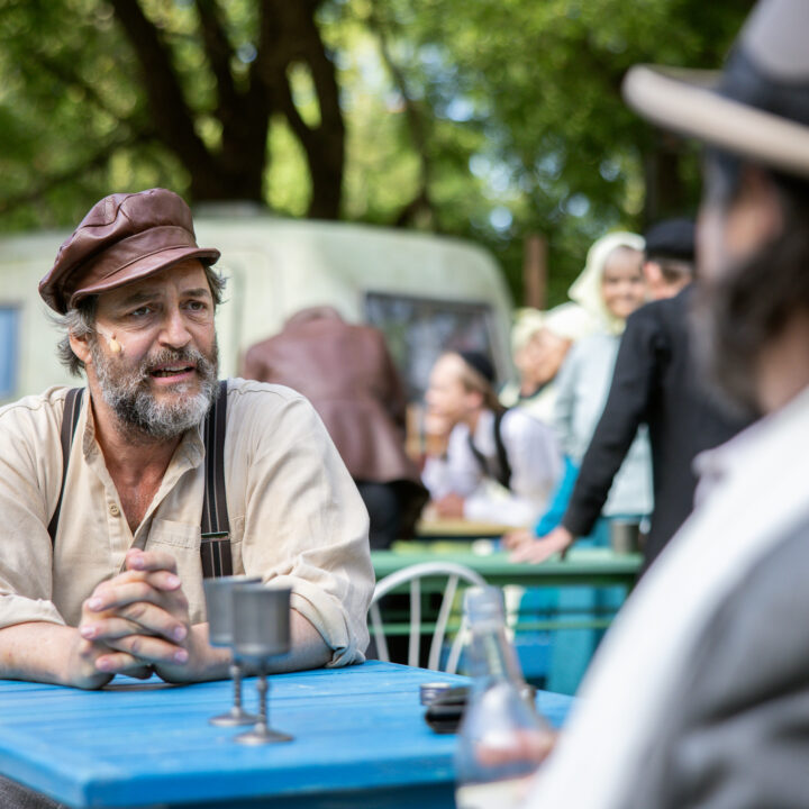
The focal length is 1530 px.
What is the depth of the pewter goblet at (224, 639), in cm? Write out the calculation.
Endpoints: (231, 576), (231, 726)
Physical span ≈ 20.7 cm
Apparent span = 726 - 576 = 150 px
Depth = focal length × physical span / apparent span = 1530 × 20.7 / 150 = 211.1 cm
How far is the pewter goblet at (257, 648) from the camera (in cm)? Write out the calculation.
Endpoints: (262, 584), (263, 744)
Physical span ≈ 20.8 cm
Apparent span = √((263 - 262)² + (744 - 584)²) = 160 px
Depth = focal length × physical span / apparent span = 1530 × 20.8 / 160 = 198.9 cm
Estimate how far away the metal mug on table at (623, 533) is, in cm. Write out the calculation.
Endpoints: (625, 518), (625, 553)
Physical span ≈ 12.7 cm
Apparent span = 553 - 518 = 35 px
Depth = focal length × physical span / apparent span = 1530 × 12.7 / 35 = 555.2 cm
